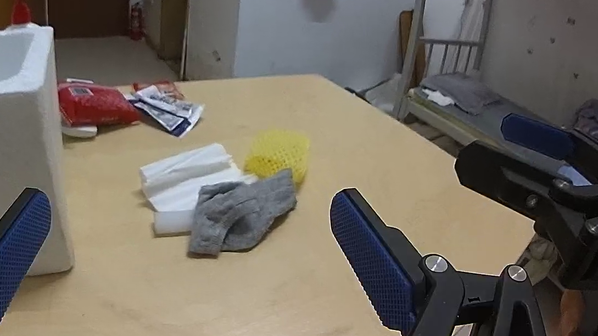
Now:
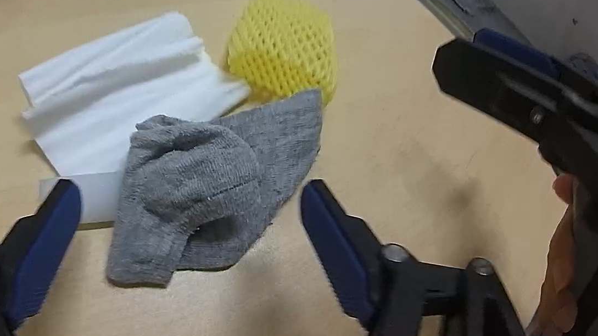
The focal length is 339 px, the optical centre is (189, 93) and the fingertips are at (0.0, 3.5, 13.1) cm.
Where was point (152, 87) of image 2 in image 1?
[206, 178]
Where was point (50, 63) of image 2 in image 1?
[154, 164]
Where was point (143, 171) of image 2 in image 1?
[205, 203]
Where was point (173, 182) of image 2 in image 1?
[219, 203]
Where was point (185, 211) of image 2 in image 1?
[225, 214]
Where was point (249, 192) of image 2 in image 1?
[254, 205]
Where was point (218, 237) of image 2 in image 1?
[241, 232]
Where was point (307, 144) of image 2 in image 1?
[285, 193]
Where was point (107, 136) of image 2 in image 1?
[185, 199]
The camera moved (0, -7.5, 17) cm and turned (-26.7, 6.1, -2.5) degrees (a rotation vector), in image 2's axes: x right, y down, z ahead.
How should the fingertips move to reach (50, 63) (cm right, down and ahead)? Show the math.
Match in image 1: (154, 164)
Lens distortion: too large to triangulate
Depth by eye ≈ 16.6 cm
Right of the camera ≈ -7.3 cm
Down from the camera ≈ -1.6 cm
Offset = (right, down, depth) - fingertips = (-7.3, -1.6, 16.6) - (0.0, 3.5, 13.1) = (-7.3, -5.1, 3.5) cm
Would closing now pinch that exact spot? no
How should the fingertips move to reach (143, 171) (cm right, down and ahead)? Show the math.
Match in image 1: (205, 203)
Lens distortion: small
Without the rotation = (205, 203) rotated by (26.7, -6.1, 2.5) degrees = (167, 41)
Parallax in y = 41 - 171 = -130 px
Pixels from centre = 41 - 93 = -52 px
Depth = (focal length × move down - pixels from centre × move ahead) / parallax = (339 × (-7.5) - (-52) × 17) / (-130) = (-2542.5 - (-884)) / (-130) = -1658.5 / (-130) = 12.8 cm
Right of the camera = (x - centre x) × depth / focal length = (143 - 189) × 12.8 / 339 = -1.7 cm
Down from the camera = (y - centre y) × depth / focal length = (171 - 93) × 12.8 / 339 = 2.9 cm
Offset = (right, down, depth) - fingertips = (-1.7, 2.9, 12.8) - (0.0, 3.5, 13.1) = (-1.7, -0.6, -0.3) cm
Would closing now pinch that exact spot? yes
